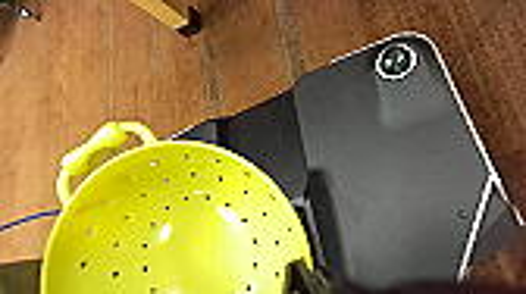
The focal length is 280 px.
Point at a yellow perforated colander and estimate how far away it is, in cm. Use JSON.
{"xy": [176, 223], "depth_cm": 16.3}
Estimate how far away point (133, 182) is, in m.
0.154
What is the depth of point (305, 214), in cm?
41.3
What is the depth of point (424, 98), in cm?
40.7
